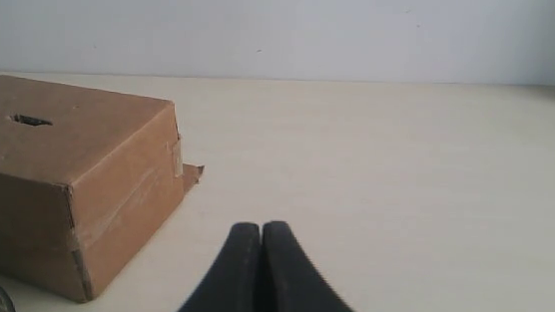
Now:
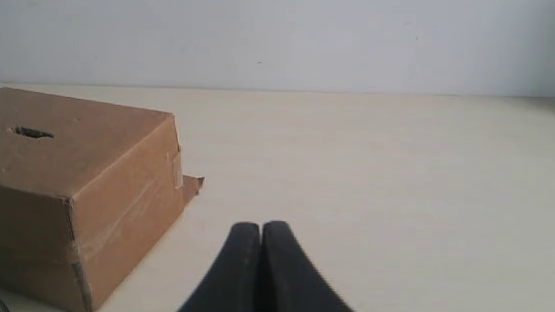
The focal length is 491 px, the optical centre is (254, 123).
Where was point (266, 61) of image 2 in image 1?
[266, 49]
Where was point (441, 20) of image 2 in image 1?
[443, 8]
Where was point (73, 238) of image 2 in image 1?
[73, 226]
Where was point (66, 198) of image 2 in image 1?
[65, 186]
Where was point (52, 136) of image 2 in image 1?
[51, 123]
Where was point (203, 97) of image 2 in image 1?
[202, 85]
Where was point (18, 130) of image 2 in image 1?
[17, 117]
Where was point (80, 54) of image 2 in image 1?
[79, 42]
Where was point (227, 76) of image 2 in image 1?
[226, 64]
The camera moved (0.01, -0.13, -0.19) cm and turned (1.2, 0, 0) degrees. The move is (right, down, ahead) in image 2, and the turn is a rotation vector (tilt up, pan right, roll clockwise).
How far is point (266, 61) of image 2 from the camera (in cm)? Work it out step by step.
Same point in image 1: (266, 49)
Lens distortion: small
Without the rotation = (266, 49) rotated by (-1.2, 0, 0) degrees = (266, 59)
Disparity in y = 59 - 61 = -2 px, too small to triangulate
Depth: about 67.8 cm
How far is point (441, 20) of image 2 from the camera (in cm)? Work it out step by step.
Same point in image 1: (443, 8)
Lens distortion: small
Without the rotation = (443, 8) rotated by (-1.2, 0, 0) degrees = (442, 19)
Disparity in x = 442 - 441 = 1 px, too small to triangulate
Depth: about 60.9 cm
